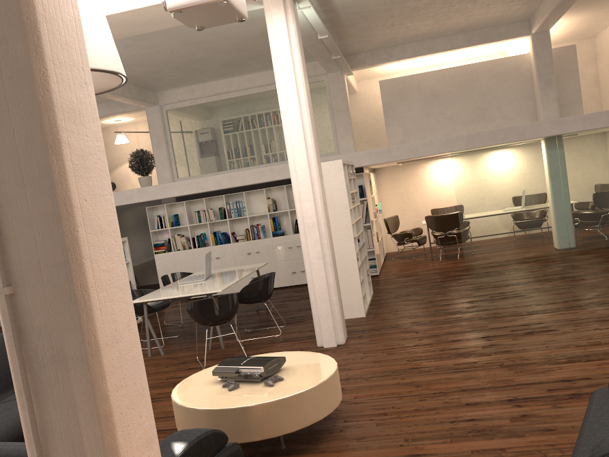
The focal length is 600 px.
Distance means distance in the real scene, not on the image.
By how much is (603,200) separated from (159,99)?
10.9 metres

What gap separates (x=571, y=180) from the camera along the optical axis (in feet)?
44.2

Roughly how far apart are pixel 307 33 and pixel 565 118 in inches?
240

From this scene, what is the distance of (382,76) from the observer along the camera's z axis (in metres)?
18.4

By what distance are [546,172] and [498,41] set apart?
10.7ft

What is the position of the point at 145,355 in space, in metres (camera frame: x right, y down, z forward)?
(-2.63, 2.11, 9.99)

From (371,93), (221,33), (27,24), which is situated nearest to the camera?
(27,24)

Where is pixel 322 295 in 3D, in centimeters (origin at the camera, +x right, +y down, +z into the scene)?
(26, 95, 863)

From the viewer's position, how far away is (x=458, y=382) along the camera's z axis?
6.41 metres

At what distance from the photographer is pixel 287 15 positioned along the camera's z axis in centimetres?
844

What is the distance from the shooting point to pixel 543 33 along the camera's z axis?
542 inches

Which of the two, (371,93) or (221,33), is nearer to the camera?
(221,33)

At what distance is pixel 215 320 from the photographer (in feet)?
28.2

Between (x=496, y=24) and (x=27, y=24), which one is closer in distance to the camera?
(x=27, y=24)

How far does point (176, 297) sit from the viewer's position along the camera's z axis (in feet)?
31.5

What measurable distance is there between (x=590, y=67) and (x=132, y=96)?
12.6 metres

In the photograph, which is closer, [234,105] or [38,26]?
[38,26]

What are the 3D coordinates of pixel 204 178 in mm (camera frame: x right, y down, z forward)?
(-2402, -1199, 14560)

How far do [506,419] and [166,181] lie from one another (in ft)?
39.5

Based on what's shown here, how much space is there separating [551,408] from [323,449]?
6.85ft

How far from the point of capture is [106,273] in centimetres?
254

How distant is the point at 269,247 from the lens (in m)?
14.9

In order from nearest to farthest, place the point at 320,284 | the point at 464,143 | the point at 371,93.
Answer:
the point at 320,284, the point at 464,143, the point at 371,93
